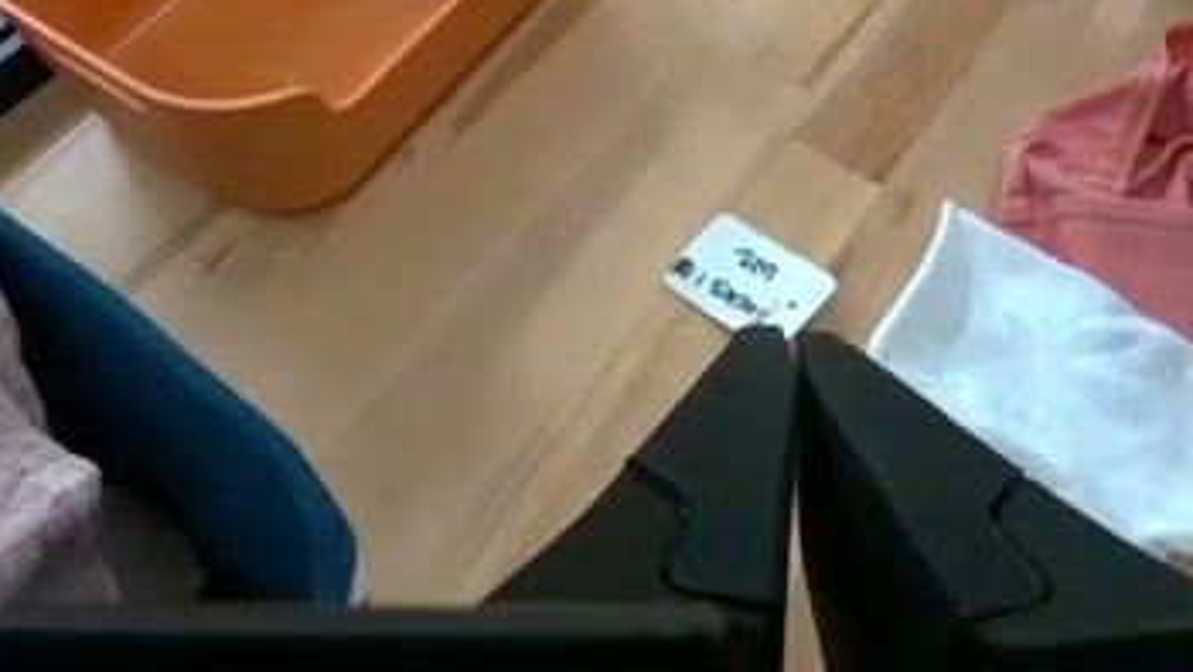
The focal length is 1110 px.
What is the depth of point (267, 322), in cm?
35.9
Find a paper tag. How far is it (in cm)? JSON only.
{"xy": [751, 278], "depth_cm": 37.3}
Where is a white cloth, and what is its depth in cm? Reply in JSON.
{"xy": [1123, 414], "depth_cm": 33.3}
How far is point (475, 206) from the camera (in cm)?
38.7
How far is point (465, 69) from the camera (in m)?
0.418
